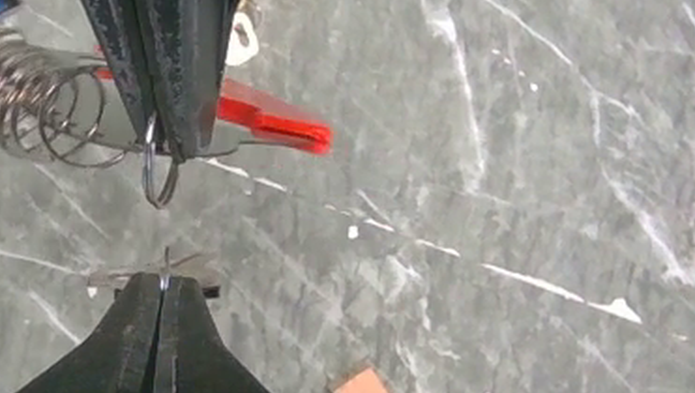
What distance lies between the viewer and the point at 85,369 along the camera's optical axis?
9.3 centimetres

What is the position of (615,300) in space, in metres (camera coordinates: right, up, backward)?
(0.147, -0.059, -0.494)

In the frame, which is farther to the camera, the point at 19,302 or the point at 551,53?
the point at 551,53

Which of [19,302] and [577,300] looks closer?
[19,302]

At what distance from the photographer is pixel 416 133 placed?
1.495 feet

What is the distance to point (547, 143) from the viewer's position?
477 millimetres

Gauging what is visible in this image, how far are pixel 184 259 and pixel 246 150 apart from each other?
0.218ft

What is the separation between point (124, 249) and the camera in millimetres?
416

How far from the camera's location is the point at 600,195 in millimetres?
487

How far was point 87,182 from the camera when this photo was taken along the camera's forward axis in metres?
0.408

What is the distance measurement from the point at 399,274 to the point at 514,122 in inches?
4.11

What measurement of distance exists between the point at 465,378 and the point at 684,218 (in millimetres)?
156

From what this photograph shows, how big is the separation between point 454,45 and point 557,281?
0.144m

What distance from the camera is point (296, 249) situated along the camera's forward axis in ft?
1.449

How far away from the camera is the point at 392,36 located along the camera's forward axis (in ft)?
1.471

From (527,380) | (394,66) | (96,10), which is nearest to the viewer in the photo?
(96,10)

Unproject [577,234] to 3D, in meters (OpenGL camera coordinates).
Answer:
(0.125, -0.021, -0.485)

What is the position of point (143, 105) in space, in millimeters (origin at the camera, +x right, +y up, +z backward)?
(-37, 16, -142)

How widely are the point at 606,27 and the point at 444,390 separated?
0.722 ft

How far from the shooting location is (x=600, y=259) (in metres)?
0.490

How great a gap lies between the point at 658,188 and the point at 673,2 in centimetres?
10.4

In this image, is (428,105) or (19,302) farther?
(428,105)

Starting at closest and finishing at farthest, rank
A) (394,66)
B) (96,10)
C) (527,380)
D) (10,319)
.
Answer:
(96,10) → (10,319) → (394,66) → (527,380)
